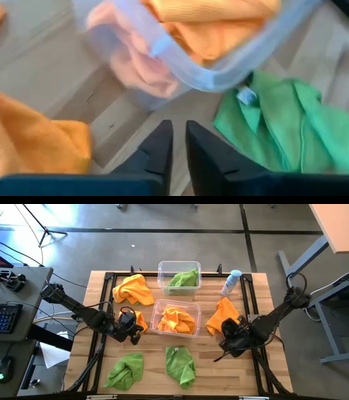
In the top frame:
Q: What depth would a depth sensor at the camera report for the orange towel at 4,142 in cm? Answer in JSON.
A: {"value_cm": 17.0}
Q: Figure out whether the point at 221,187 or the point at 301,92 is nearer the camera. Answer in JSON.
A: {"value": "point at 221,187"}
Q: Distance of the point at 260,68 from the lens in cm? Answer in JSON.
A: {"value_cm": 36.8}
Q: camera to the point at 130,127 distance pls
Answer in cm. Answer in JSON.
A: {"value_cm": 25.9}
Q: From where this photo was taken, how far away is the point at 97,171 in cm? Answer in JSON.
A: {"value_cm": 23.0}
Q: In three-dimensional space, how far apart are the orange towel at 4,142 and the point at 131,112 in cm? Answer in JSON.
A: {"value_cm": 12.9}
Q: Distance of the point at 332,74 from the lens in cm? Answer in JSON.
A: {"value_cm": 43.9}
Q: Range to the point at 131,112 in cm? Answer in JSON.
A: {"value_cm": 26.5}
